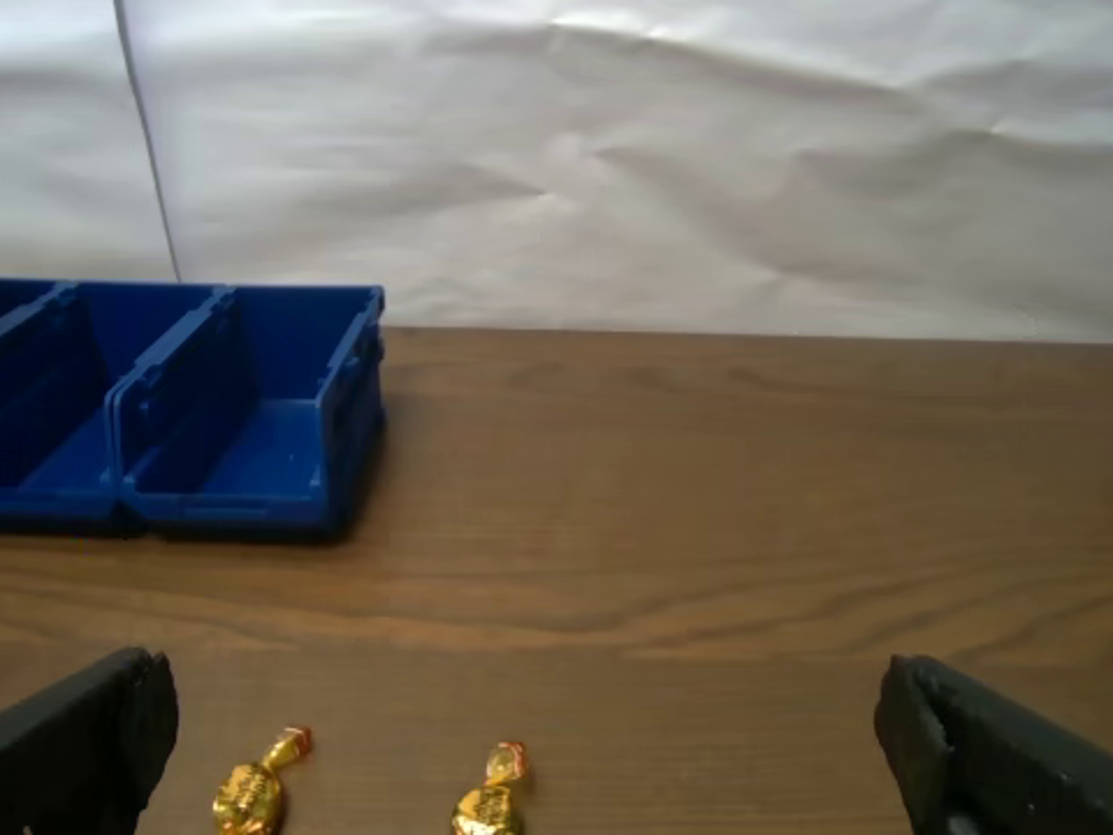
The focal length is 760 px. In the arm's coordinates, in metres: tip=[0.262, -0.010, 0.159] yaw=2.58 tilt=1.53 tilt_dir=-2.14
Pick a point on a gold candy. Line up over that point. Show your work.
Gold candy: pixel (251, 796)
Going straight down, the gripper lands: below the picture
Offset right in the picture: about -0.095 m
Offset up in the picture: about 0.085 m
Picture right, in the arm's axes = (cos(yaw), sin(yaw)) = (cos(2.58), sin(2.58)) = (-0.846, 0.533)
Picture up, in the arm's axes = (-sin(yaw), cos(yaw)) = (-0.533, -0.846)
Move = offset right * picture right + offset up * picture up = -0.095 * (-0.846, 0.533) + 0.085 * (-0.533, -0.846) = (0.035, -0.123) m
Target = tip + move = (0.262, -0.010) + (0.035, -0.123) = (0.297, -0.133) m
Distance to move = sqrt(0.035^2 + (-0.123)^2) = 0.128 m
Lined up to begin with (within 0.02 m)? 0.128 >= 0.02, so no
